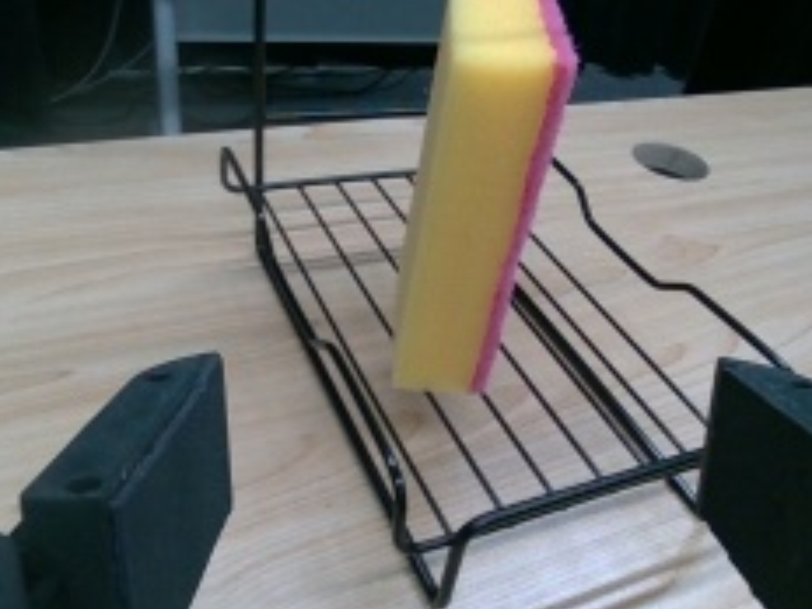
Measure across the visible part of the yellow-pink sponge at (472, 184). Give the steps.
Real size ≈ 3.2 cm
Opposite edges: (419, 175), (536, 195)
Size in the image = √((536 - 419)² + (195 - 175)²) = 119 px
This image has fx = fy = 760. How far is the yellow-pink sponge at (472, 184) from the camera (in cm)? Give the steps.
Distance from the camera = focal length · real size / size in the image = 760 · 3.2 / 119 = 20.4 cm
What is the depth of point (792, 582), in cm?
8.2
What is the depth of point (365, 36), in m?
1.595
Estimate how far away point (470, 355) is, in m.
0.235
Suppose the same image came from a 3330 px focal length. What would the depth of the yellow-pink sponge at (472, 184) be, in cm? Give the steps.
Distance from the camera = focal length · real size / size in the image = 3330 · 3.2 / 119 = 89.5 cm
